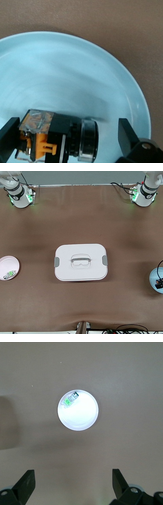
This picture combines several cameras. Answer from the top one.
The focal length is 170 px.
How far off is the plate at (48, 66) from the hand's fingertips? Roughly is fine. about 6 cm
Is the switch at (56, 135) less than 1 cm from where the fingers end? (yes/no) no
